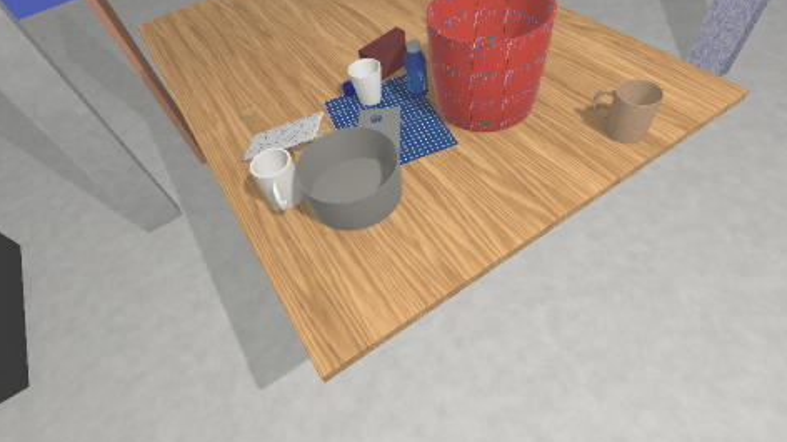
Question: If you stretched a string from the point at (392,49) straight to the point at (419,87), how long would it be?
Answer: ~5.2 in

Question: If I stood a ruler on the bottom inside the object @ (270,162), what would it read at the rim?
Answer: ~3.7 in

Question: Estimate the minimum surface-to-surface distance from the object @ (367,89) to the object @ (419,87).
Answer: ~2.1 in

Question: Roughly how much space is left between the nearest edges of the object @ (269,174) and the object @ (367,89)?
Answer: ~9.9 in

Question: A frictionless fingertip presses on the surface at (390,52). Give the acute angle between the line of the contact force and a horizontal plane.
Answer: ~1°

